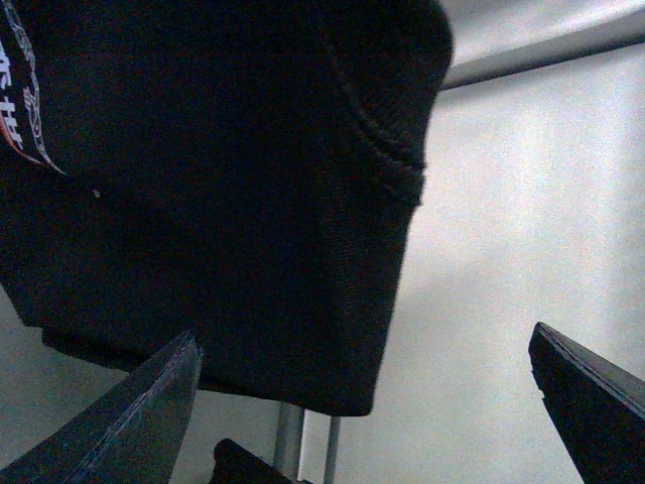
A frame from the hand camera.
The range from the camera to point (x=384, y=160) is 8.7 cm.
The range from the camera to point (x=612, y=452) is 7.6 cm.
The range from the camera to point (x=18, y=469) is 6.1 cm.
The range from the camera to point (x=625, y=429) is 7.2 cm.
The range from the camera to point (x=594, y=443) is 8.0 cm.
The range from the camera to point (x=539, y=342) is 9.7 cm.
